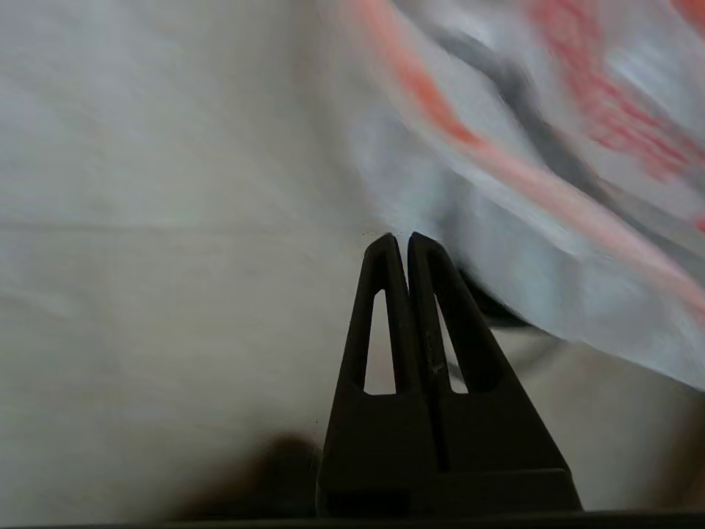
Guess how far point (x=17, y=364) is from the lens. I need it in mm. About 542 mm from the camera.
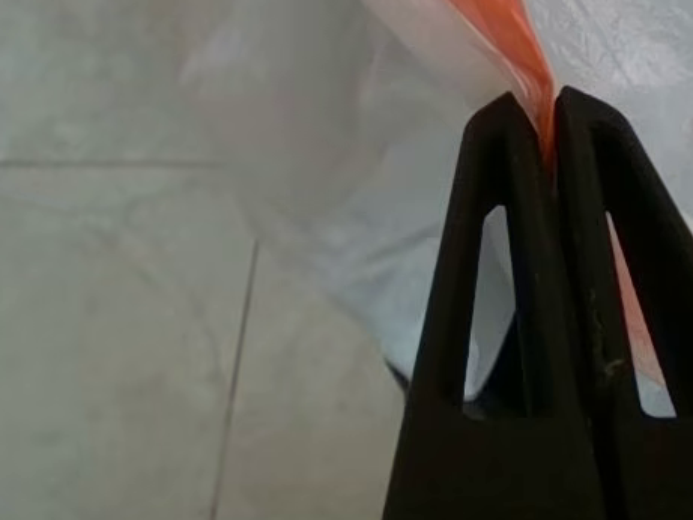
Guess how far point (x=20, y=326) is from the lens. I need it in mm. About 472 mm from the camera.
